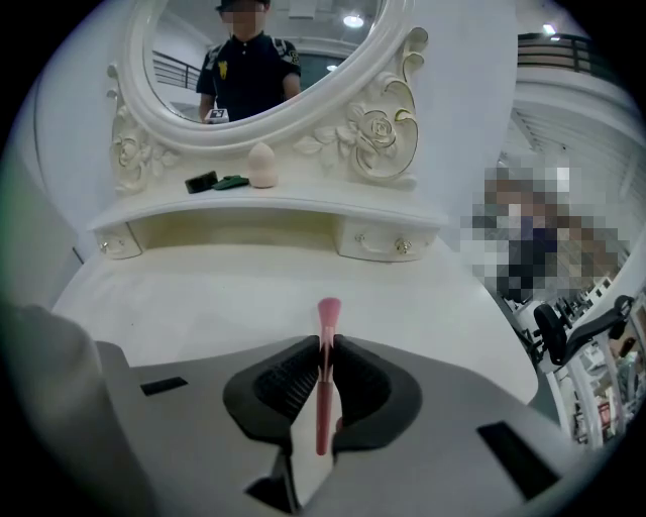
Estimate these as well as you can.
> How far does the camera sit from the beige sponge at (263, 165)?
about 16.7cm
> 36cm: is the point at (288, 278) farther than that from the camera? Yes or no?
no
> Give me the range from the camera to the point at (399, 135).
about 20.7cm
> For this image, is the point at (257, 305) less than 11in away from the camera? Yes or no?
yes
